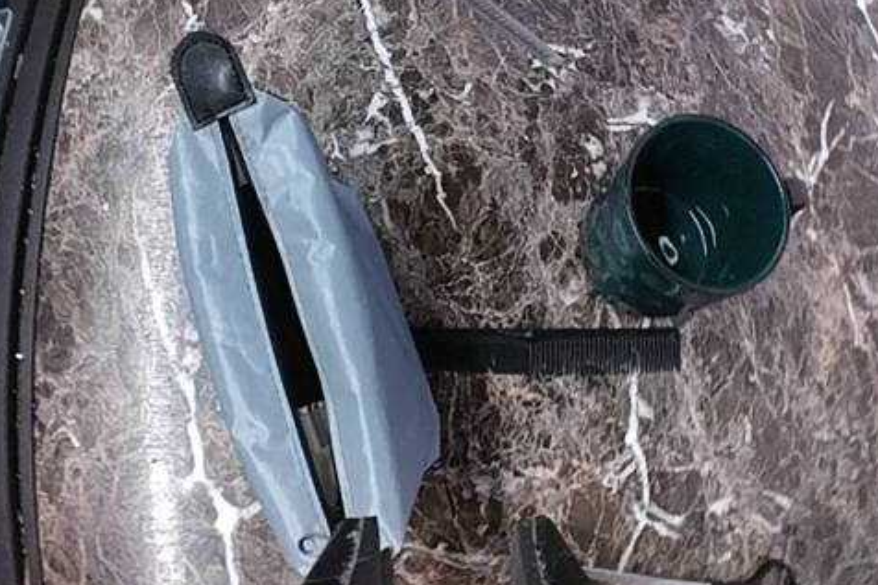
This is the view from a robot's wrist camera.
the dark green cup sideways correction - 5.5 in to the right
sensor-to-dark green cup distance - 13.7 in
